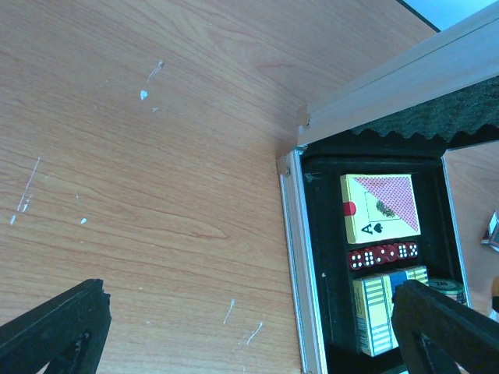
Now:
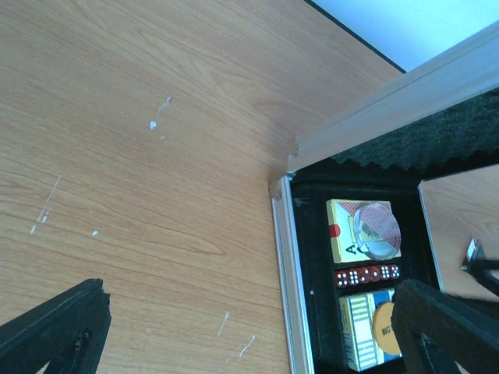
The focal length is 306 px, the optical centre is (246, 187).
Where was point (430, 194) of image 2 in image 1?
[453, 163]
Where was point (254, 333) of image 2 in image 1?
[262, 319]
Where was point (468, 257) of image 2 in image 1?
[490, 230]
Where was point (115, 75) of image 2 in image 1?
[96, 37]
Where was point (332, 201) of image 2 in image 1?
[347, 176]
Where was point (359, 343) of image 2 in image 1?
[374, 327]
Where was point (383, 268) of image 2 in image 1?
[401, 247]
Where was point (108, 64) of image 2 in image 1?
[87, 23]
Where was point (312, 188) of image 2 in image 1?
[325, 163]
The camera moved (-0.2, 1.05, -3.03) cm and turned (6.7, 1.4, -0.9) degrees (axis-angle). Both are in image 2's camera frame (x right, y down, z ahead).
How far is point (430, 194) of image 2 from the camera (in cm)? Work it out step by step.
Same point in image 1: (453, 163)
Lens distortion: small
Corrected for the turn = (453, 163) rotated by (-6.7, -1.4, 0.9) degrees = (442, 202)
Parallax in x = 442 - 430 = 12 px
Pixels from centre = 442 - 246 = 196 px
Depth = (focal length × move right - pixels from centre × move ahead) / parallax = (306 × (-0.2) - 196 × (-3.03)) / 12 = (-61.2 - (-593.88)) / 12 = 532.68 / 12 = 44.4 cm
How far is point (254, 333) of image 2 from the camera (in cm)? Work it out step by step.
Same point in image 1: (262, 319)
Lens distortion: small
Corrected for the turn = (262, 319) rotated by (-6.7, -1.4, 0.9) degrees = (253, 364)
Parallax in y = 364 - 333 = 31 px
Pixels from centre = 364 - 187 = 177 px
Depth = (focal length × move down - pixels from centre × move ahead) / parallax = (306 × 1.05 - 177 × (-3.03)) / 31 = (321.3 - (-536.31)) / 31 = 857.61 / 31 = 27.7 cm
